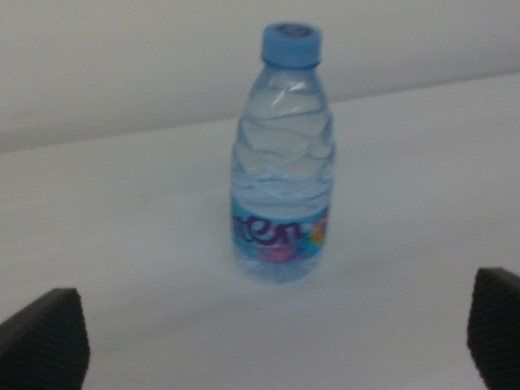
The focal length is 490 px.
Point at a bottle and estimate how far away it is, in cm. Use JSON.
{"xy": [283, 163], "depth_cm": 27.4}
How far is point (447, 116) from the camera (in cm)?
55.6
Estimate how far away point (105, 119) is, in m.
0.527
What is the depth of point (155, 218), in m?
0.402
